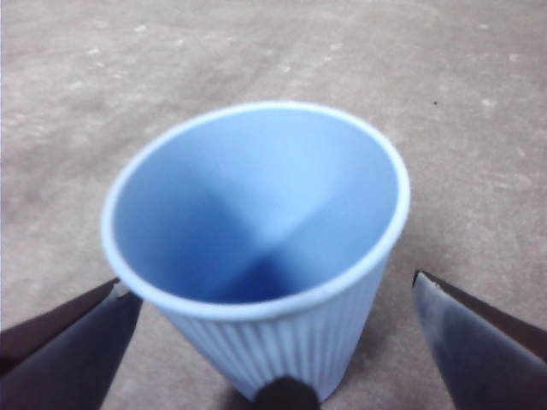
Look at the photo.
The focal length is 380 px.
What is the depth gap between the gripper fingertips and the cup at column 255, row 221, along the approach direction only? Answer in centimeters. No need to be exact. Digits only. 3
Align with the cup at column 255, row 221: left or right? left
